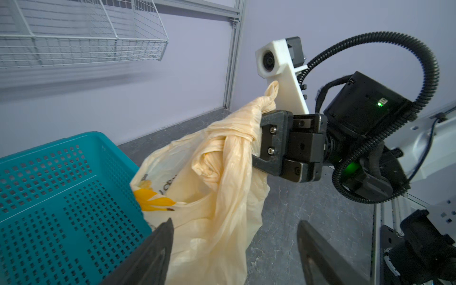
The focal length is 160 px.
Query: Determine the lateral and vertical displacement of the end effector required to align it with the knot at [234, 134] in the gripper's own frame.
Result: right: 5 millimetres and up: 32 millimetres
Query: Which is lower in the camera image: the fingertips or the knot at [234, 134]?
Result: the fingertips
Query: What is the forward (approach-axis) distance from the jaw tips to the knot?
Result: 59 millimetres
